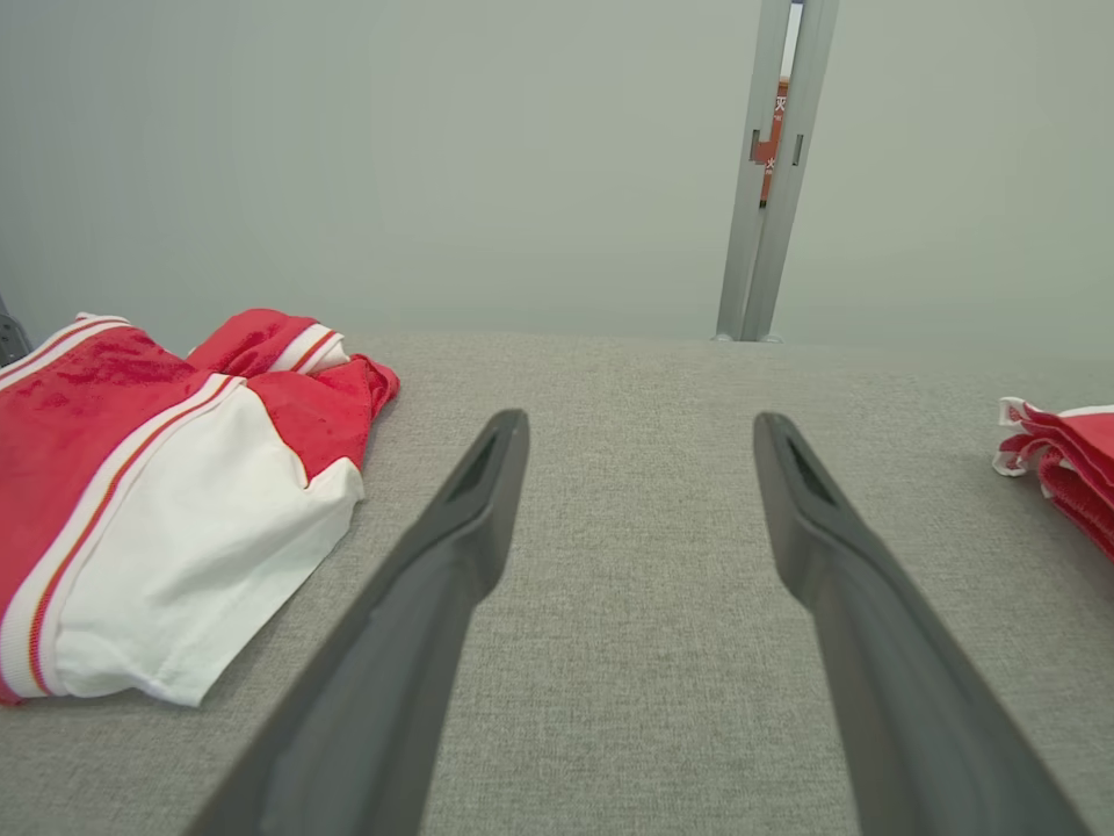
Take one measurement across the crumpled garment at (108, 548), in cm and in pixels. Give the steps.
True size ≈ 21.9 cm
Opposite edges: (11, 704), (258, 310)
Apparent size = √((258 - 11)² + (704 - 310)²) = 465 px
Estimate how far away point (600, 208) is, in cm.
69.8
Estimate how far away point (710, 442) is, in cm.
32.8
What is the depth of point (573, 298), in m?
0.757
